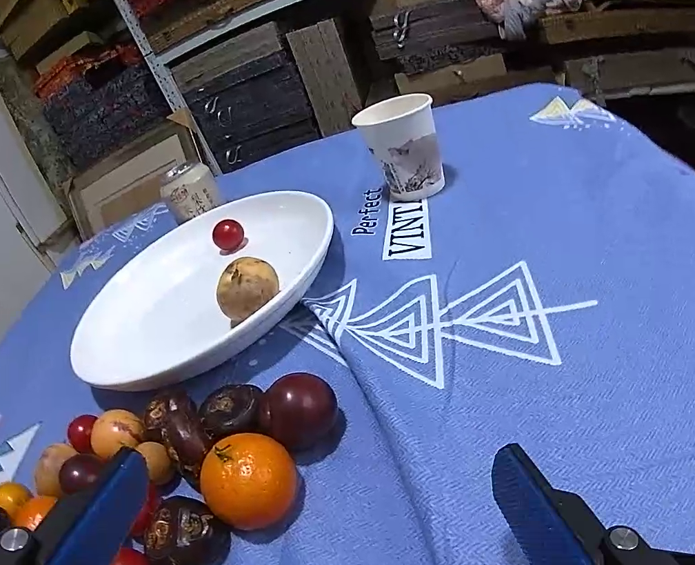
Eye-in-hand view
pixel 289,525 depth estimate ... 171 millimeters.
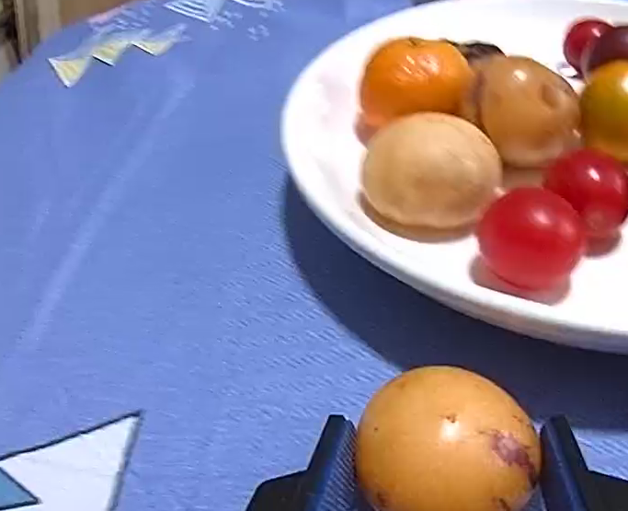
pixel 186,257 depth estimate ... 218 millimeters.
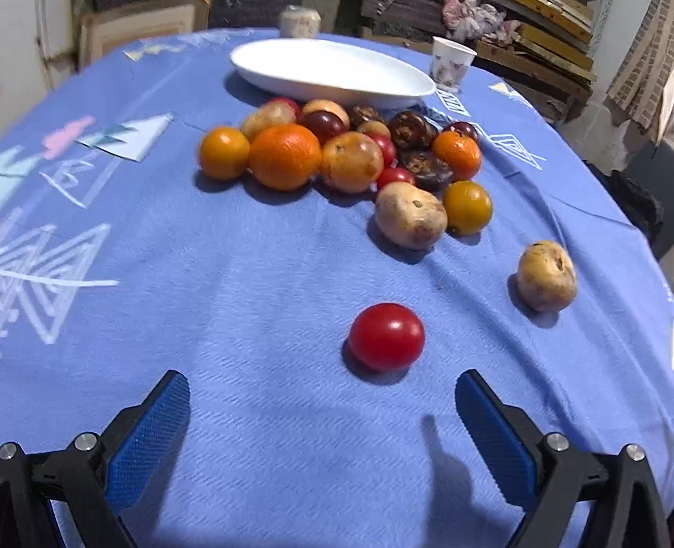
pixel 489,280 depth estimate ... 195 millimeters.
